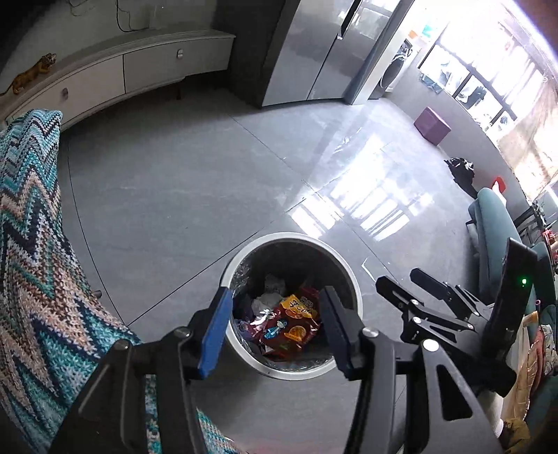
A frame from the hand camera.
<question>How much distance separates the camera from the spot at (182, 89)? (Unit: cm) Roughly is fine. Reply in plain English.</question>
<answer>Estimated at 94 cm.</answer>
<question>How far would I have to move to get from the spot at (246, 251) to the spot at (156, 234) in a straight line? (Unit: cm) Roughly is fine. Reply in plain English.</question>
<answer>Estimated: 39 cm.</answer>
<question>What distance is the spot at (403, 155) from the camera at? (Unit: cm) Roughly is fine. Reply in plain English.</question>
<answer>It's about 135 cm away.</answer>
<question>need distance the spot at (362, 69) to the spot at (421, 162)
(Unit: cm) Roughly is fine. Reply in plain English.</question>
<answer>About 91 cm apart.</answer>
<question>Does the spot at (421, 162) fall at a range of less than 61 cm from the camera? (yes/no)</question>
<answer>No.</answer>
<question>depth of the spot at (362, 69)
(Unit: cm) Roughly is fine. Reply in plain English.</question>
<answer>Roughly 119 cm.</answer>
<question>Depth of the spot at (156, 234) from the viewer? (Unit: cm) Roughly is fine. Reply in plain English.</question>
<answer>The depth is 57 cm.</answer>
